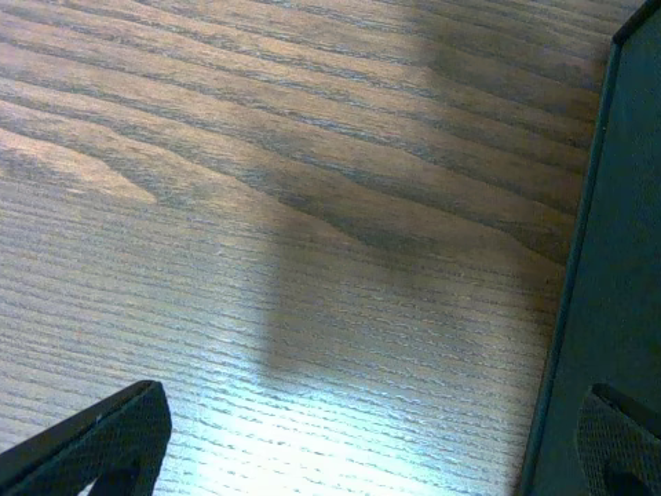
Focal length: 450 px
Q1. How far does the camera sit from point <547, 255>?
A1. 15.4 cm.

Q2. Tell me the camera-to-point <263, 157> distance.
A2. 16.6 cm.

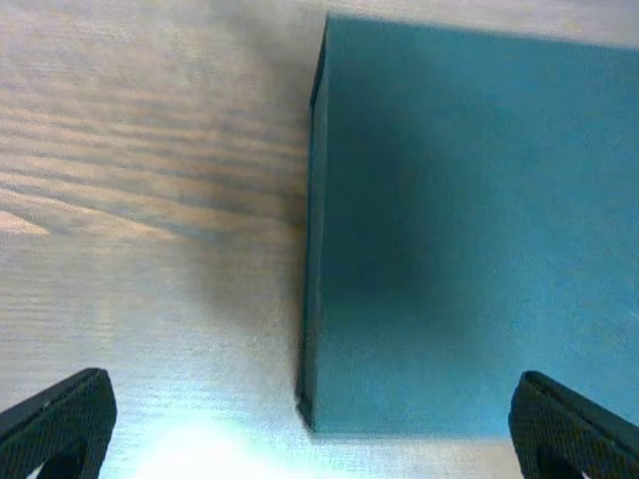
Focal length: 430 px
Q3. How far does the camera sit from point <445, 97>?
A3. 18.9 cm.

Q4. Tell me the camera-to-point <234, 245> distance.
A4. 24.7 cm.

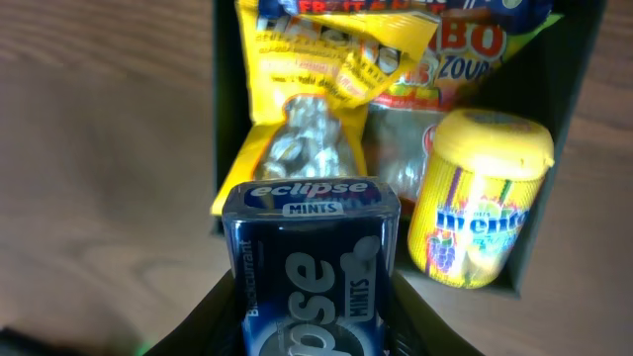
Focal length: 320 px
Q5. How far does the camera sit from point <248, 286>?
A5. 7.2 cm.

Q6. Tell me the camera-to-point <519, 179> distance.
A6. 15.2 cm.

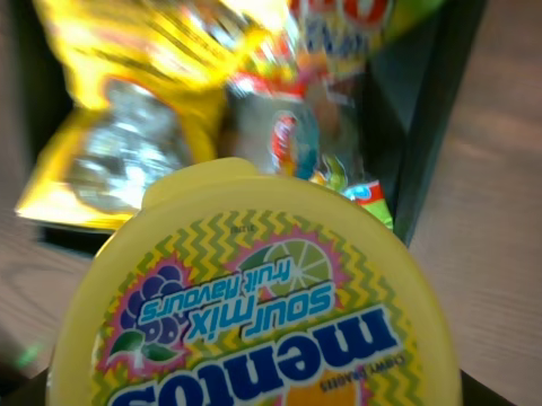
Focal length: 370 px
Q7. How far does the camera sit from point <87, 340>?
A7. 6.0 cm.

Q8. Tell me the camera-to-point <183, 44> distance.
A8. 15.0 cm.

